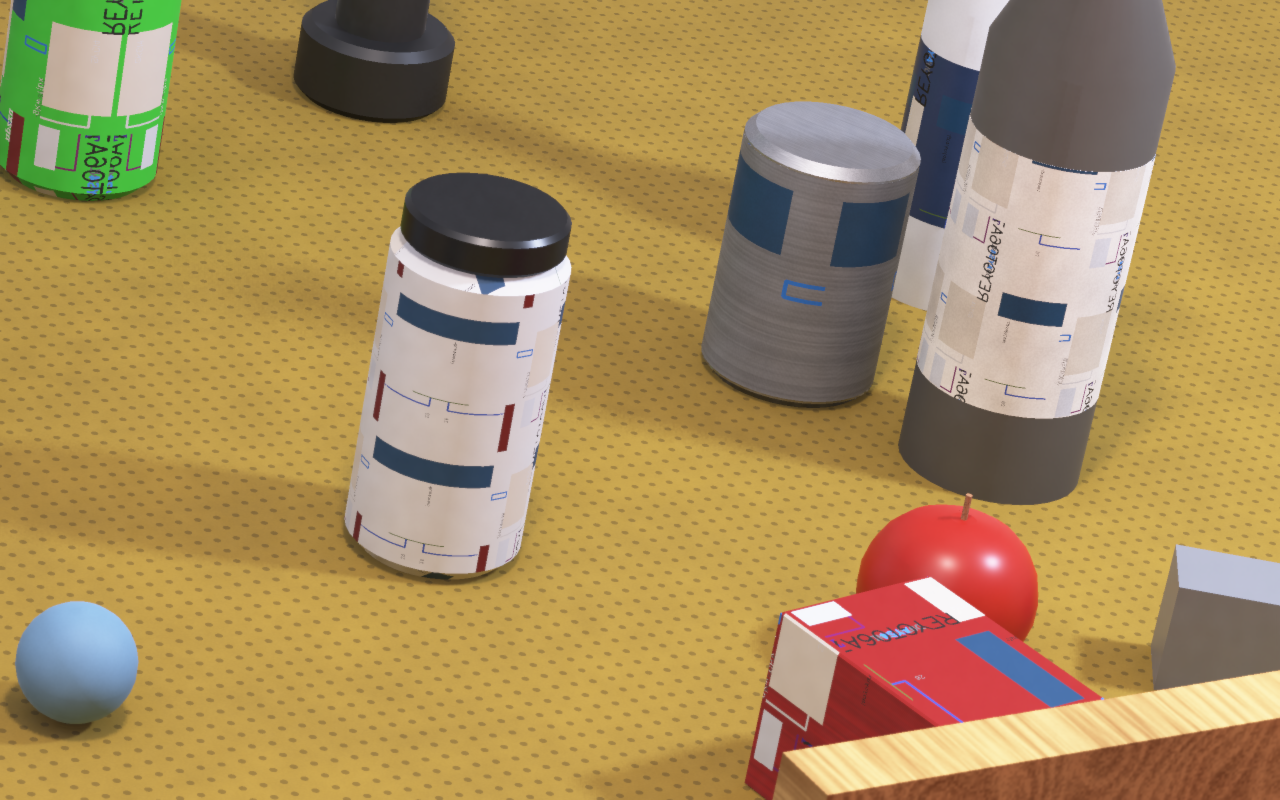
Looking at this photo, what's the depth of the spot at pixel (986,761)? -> 4.0 feet
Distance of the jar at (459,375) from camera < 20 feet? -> yes
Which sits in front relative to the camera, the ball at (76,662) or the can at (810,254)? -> the ball
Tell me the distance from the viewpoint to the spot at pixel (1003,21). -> 6.6 feet
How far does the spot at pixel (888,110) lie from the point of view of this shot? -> 7.9 feet
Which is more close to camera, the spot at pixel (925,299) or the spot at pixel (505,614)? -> the spot at pixel (505,614)
